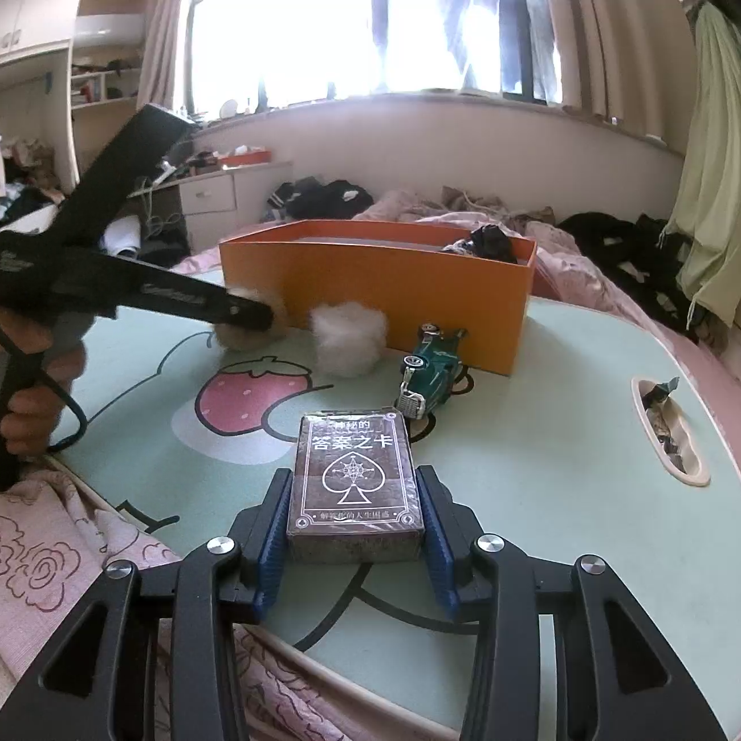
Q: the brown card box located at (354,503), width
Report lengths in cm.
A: 4.0 cm
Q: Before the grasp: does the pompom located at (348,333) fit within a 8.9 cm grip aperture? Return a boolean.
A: True
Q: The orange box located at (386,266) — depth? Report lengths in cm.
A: 20.6 cm
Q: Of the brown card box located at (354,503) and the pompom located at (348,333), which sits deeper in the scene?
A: The pompom
